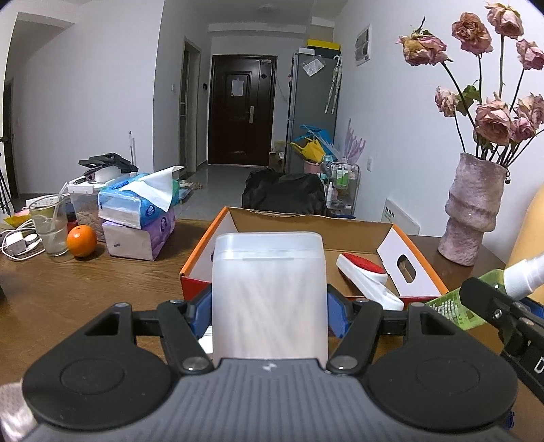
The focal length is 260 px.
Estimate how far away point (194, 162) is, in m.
3.735
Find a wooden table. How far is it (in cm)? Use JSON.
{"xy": [68, 282], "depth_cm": 31.3}
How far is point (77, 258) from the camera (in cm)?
37.5
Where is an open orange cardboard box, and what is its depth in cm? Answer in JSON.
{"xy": [201, 251], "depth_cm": 32.0}
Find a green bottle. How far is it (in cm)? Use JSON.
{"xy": [470, 318], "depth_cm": 11.9}
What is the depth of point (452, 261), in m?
0.467
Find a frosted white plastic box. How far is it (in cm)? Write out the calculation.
Location: (269, 292)
Endpoints: (211, 298), (327, 299)
Size in the image = sqrt((327 - 211)^2 + (299 - 298)^2) = 116 px
Physical size ≈ 6.0 cm
Depth = focal length * physical size / size in the image = 260 * 6.0 / 116 = 13.4 cm
